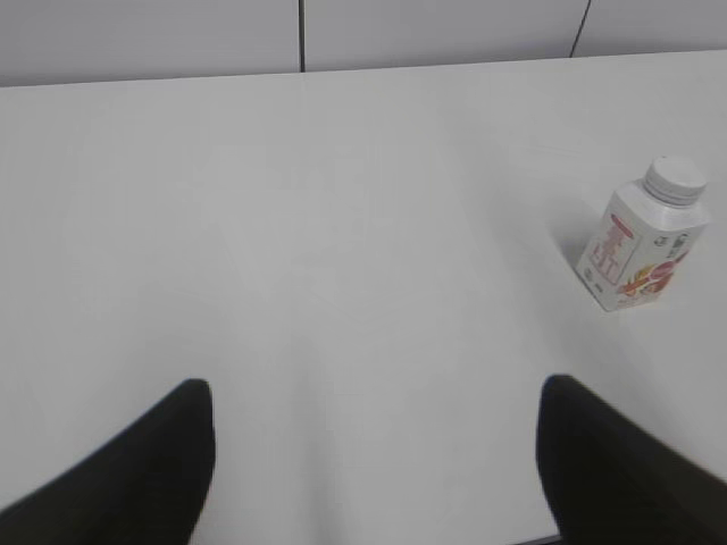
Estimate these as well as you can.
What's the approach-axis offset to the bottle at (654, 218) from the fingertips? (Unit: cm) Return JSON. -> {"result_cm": 27.6}
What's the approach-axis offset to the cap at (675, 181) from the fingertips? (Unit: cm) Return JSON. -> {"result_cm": 27.6}
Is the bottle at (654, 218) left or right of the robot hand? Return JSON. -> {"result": "right"}
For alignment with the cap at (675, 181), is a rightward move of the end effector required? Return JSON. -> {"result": true}
